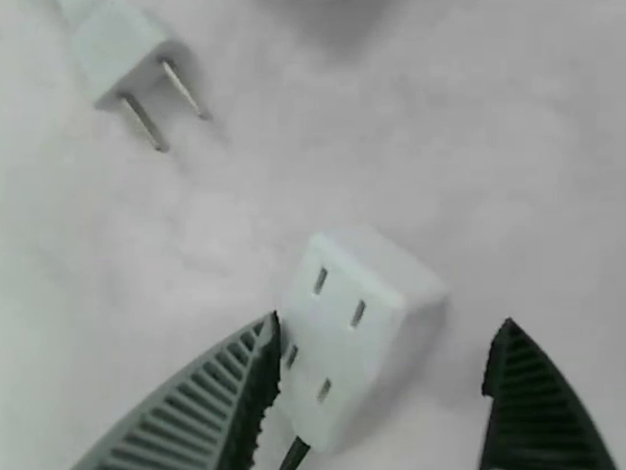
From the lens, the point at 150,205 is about 13.4 centimetres away.
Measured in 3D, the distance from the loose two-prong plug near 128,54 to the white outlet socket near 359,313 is 8.0 centimetres.
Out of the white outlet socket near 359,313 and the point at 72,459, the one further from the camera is the point at 72,459.
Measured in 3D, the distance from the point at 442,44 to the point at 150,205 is 8.2 centimetres.
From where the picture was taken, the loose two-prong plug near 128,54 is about 11.9 centimetres away.
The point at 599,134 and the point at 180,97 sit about 10.0 centimetres from each other.
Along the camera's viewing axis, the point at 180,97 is 12.5 centimetres out.
